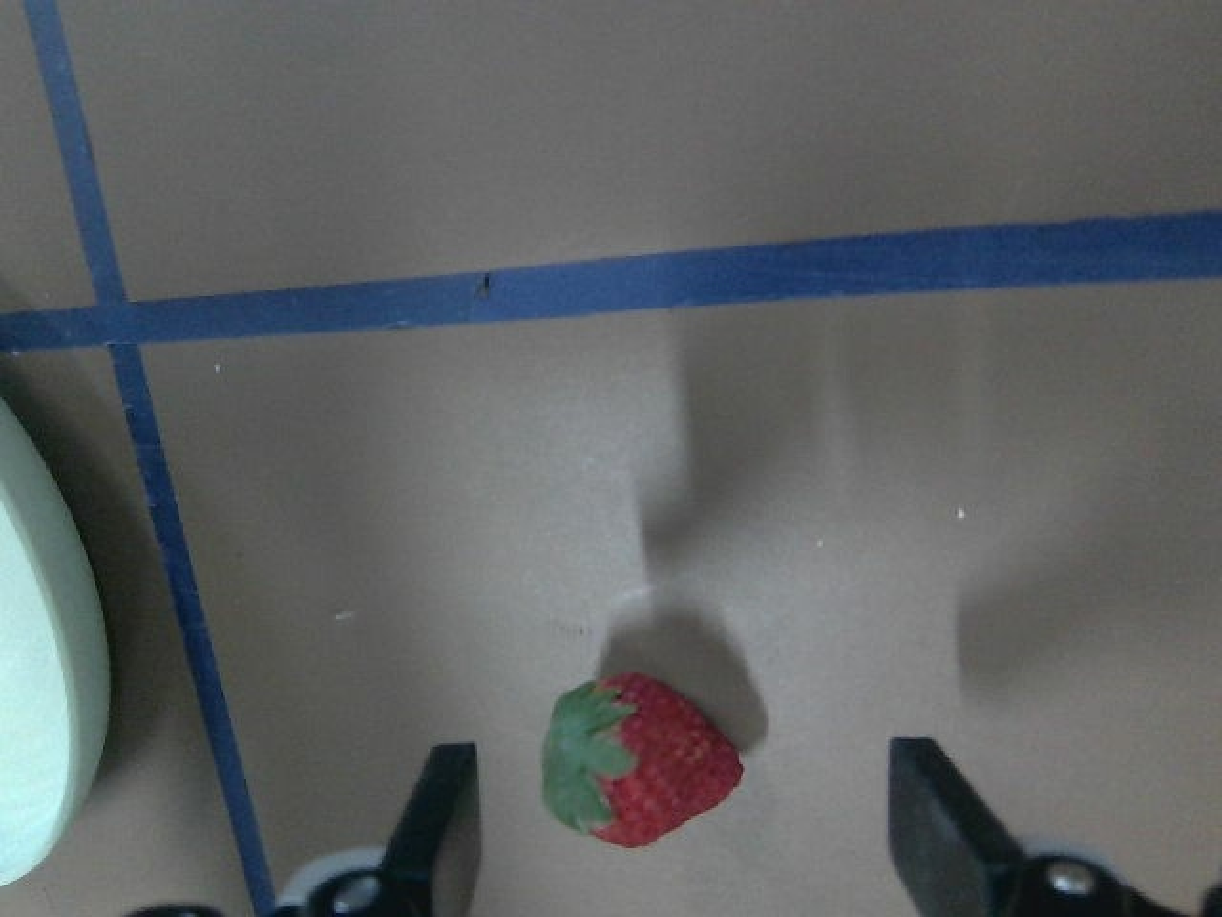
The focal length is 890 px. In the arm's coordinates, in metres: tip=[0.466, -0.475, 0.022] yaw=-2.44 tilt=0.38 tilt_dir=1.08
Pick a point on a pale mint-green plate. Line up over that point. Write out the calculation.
Pale mint-green plate: pixel (52, 635)
Where the gripper would land: (719, 705)
Error right in the picture ≈ -0.152 m
Error up in the picture ≈ 0.009 m
Picture right, in the arm's axes = (cos(yaw), sin(yaw)) = (cos(-2.44), sin(-2.44)) = (-0.764, -0.645)
Picture up, in the arm's axes = (-sin(yaw), cos(yaw)) = (0.645, -0.764)
Move = error right × picture right + error up × picture up = -0.152 × (-0.764, -0.645) + 0.009 × (0.645, -0.764) = (0.122, 0.091) m
Goal = tip + move = (0.466, -0.475) + (0.122, 0.091) = (0.588, -0.384) m
Distance to move = √(0.122² + 0.091²) = 0.152 m
Lined up already (within 0.02 m)? 0.152 ≥ 0.02, so no
